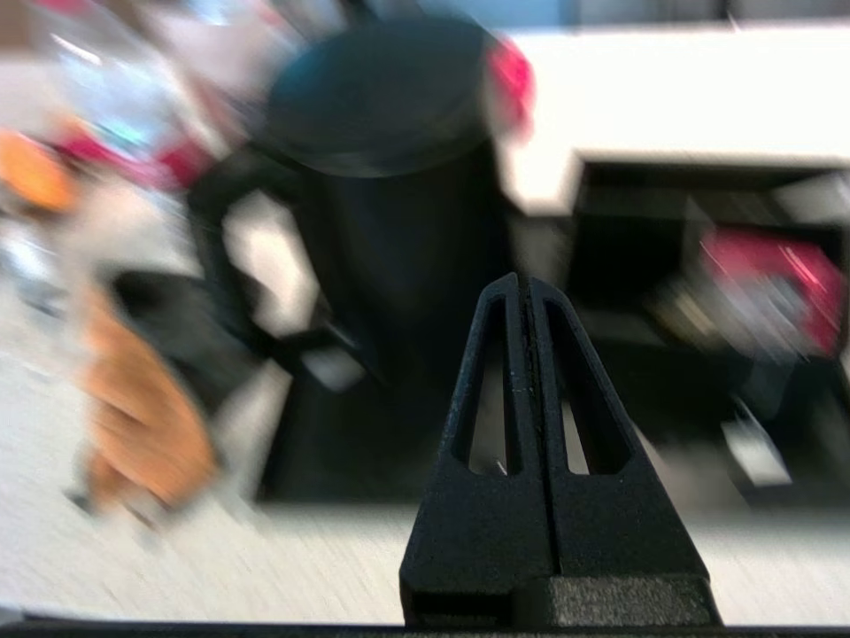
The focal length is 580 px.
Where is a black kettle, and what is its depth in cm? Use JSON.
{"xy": [367, 153], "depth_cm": 23.7}
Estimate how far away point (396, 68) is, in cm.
26.4
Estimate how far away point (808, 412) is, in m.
0.34
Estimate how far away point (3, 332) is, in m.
0.47
